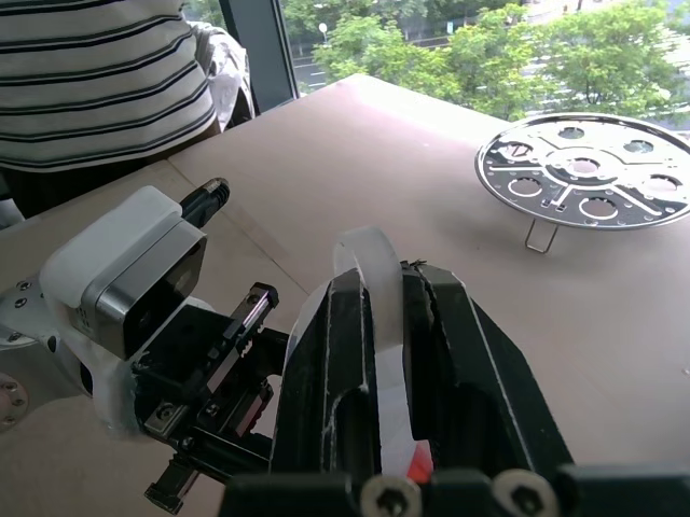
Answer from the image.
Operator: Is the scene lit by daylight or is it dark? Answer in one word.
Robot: Daylight
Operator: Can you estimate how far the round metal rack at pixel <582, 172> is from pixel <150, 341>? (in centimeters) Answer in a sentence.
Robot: Pixel <150, 341> and the round metal rack at pixel <582, 172> sit about 42.4cm from each other.
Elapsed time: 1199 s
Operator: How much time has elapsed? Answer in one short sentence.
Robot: The elapsed time is 1199 seconds.
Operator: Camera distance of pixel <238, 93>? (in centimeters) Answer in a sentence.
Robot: Pixel <238, 93> lies at roughly 102.2cm from the camera.
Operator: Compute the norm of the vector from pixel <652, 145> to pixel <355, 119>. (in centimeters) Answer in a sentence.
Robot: A string stretched from pixel <652, 145> to pixel <355, 119> would measure 39.3cm.
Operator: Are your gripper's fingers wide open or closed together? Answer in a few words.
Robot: Closed, or nearly so
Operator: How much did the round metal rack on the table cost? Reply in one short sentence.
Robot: I can't tell the rack's price from the photo.
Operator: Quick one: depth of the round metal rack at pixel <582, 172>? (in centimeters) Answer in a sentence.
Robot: The round metal rack at pixel <582, 172> is at a depth of 42.1cm.
